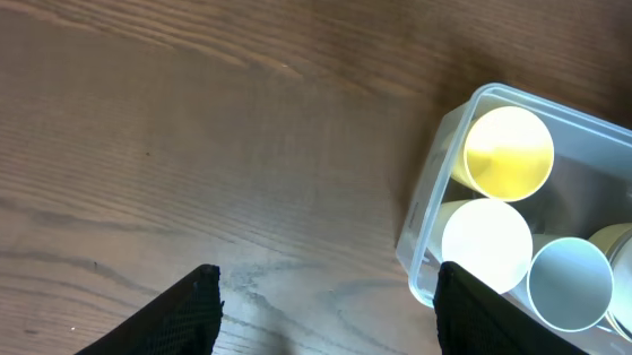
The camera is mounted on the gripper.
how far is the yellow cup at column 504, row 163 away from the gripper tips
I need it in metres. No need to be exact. My estimate: 0.28 metres.
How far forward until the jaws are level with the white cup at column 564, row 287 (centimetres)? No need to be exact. 17 centimetres ahead.
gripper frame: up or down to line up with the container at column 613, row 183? You'd move down.
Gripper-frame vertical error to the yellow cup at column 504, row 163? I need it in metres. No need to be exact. Move 0.08 metres down.
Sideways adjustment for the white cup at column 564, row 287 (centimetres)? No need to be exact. 22 centimetres to the right, approximately.
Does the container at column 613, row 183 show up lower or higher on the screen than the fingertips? In the picture, the container at column 613, row 183 appears higher than the fingertips.
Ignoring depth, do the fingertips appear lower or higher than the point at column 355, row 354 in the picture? The fingertips are higher in the picture.
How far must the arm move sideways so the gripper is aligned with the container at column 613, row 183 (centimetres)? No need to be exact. 31 centimetres to the right or so.
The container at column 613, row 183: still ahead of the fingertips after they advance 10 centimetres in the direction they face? yep
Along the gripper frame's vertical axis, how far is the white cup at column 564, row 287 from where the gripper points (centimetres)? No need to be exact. The gripper should go 18 centimetres down.
